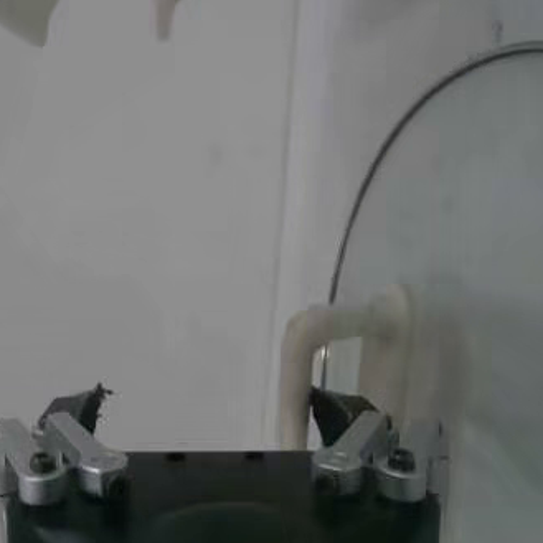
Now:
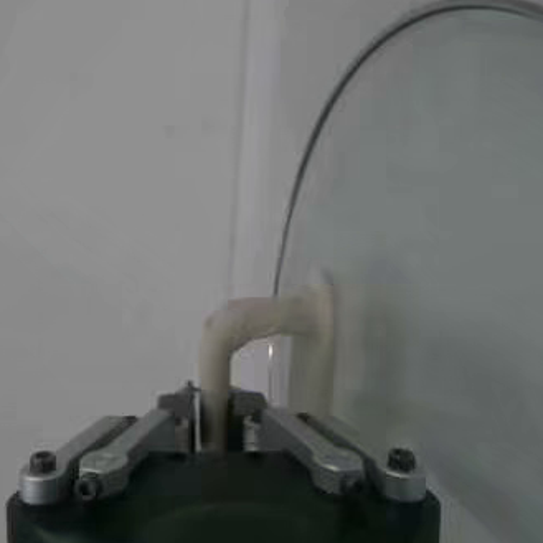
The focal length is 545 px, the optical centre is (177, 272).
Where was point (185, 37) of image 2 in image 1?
[240, 67]
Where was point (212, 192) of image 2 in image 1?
[264, 214]
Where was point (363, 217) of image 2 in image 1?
[428, 242]
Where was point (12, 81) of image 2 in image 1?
[78, 110]
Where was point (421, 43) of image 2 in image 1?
[489, 83]
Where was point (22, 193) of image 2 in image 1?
[84, 215]
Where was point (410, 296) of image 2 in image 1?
[479, 317]
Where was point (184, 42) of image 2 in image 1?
[239, 71]
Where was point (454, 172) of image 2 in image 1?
[524, 203]
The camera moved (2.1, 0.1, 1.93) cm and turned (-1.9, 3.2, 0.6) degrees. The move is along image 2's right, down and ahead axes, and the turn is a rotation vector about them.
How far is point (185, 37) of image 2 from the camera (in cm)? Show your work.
In image 1: (240, 67)
Lens distortion: small
Without the rotation = (240, 67) rotated by (1.9, -3.2, -0.6) degrees = (208, 47)
Shift in x = 208 - 185 = 23 px
Pixels from centre = 208 - 177 = 31 px
Depth = (focal length * move right - pixels from centre * move ahead) / shift = (545 * 2.1 - 31 * 1.93) / 23 = (1144.5 - 59.83) / 23 = 1084.67 / 23 = 47.2 cm
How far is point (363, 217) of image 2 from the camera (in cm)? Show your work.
In image 1: (428, 242)
Lens distortion: small
Without the rotation = (428, 242) rotated by (1.9, -3.2, -0.6) degrees = (392, 222)
Shift in x = 392 - 363 = 29 px
Pixels from centre = 392 - 177 = 215 px
Depth = (focal length * move right - pixels from centre * move ahead) / shift = (545 * 2.1 - 215 * 1.93) / 29 = (1144.5 - 414.95) / 29 = 729.55 / 29 = 25.2 cm
